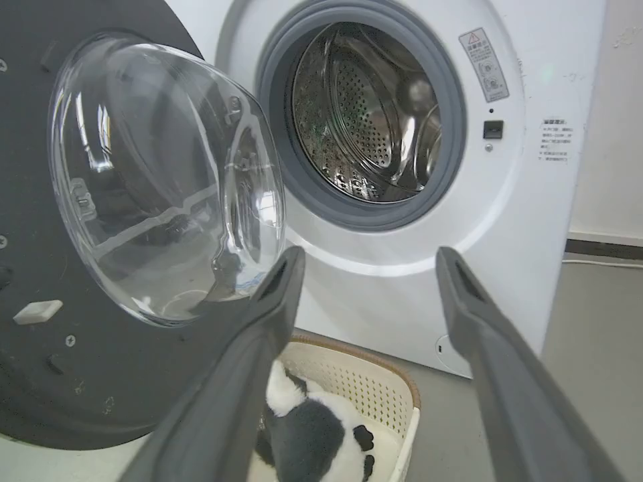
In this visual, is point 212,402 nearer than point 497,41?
Yes

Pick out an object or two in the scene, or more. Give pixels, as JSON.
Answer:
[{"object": "door", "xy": [1, 167]}]

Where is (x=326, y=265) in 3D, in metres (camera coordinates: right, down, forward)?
(0.011, 0.045, 0.620)

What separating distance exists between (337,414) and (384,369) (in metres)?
0.10

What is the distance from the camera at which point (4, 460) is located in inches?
26.68

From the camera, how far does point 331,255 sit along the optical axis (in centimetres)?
61.8

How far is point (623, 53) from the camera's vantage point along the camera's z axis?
1.967 feet

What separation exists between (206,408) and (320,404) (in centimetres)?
49.0

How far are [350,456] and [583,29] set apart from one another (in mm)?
562

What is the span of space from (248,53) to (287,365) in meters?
0.53

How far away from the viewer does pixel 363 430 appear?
0.47 meters

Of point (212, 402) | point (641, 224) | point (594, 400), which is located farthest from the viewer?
point (641, 224)

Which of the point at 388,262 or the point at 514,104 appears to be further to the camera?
the point at 388,262

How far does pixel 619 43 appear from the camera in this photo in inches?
23.40

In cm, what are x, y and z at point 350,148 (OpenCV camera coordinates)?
(7.9, -25.0, 87.9)

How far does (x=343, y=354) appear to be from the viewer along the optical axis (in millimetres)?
554

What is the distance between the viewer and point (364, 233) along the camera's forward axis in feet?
1.83

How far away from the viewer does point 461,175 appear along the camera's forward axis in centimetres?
41.9
